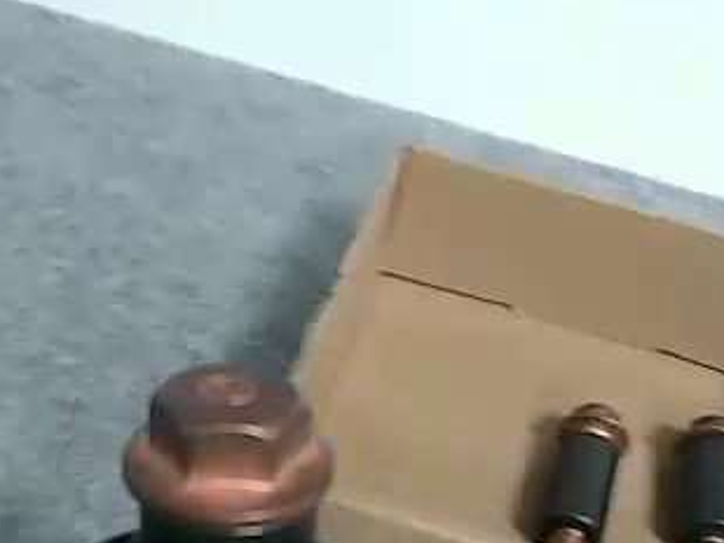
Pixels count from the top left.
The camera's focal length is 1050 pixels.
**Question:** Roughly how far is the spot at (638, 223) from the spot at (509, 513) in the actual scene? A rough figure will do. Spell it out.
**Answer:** Ten centimetres

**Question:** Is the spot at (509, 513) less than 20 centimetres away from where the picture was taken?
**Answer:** Nope

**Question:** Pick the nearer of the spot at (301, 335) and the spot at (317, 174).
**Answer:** The spot at (301, 335)

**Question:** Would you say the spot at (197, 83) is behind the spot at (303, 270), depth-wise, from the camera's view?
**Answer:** Yep

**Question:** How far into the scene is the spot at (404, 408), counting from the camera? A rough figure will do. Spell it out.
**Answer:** Thirty-two centimetres

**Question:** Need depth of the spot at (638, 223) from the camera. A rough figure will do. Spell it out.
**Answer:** Thirty-four centimetres

